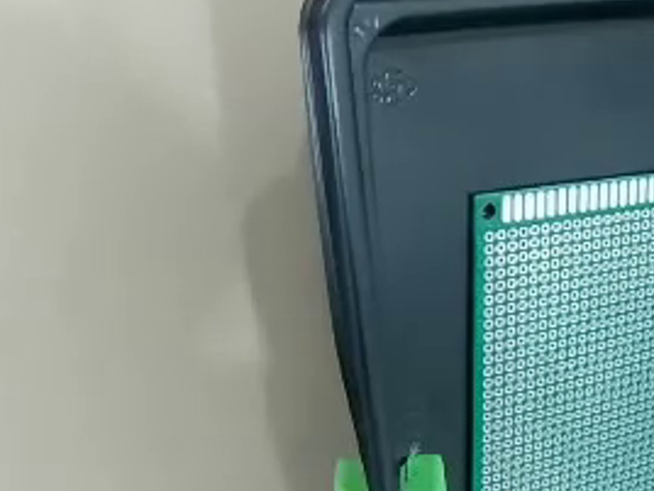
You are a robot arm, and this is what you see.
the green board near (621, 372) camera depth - 16.8 centimeters
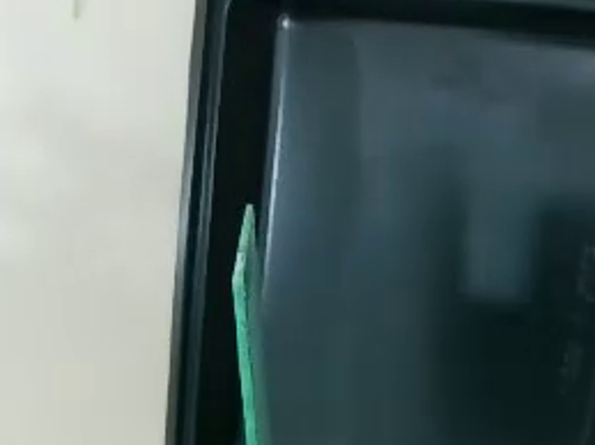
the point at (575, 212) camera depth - 21.7 centimeters
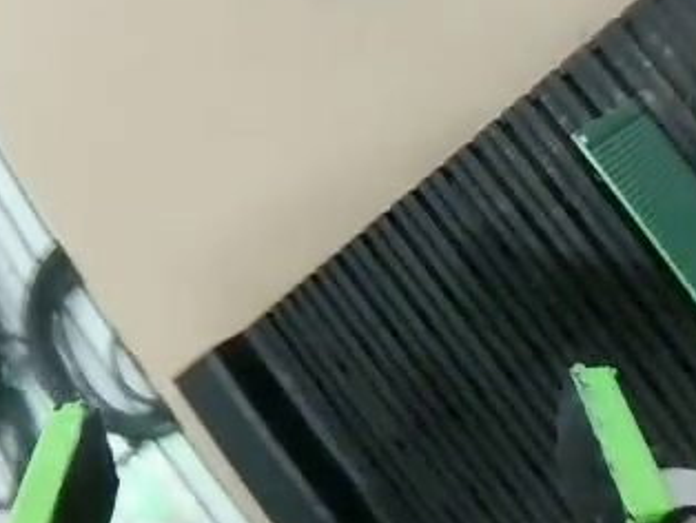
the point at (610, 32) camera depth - 29.0 centimeters
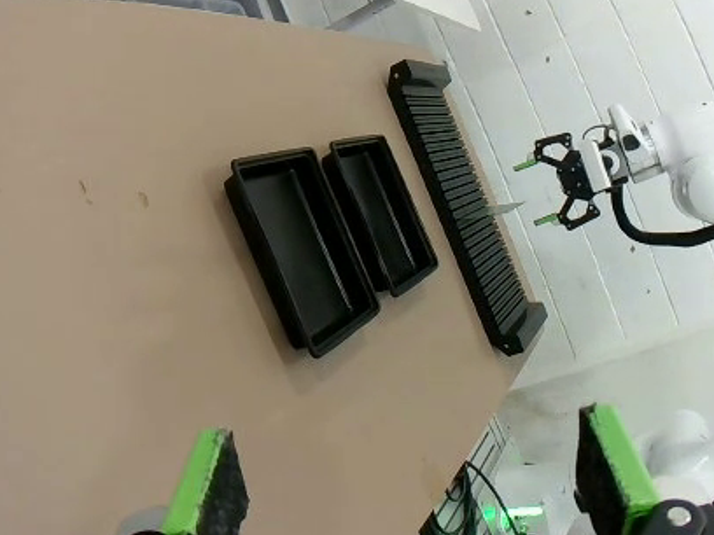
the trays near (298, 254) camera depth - 62.8 centimeters
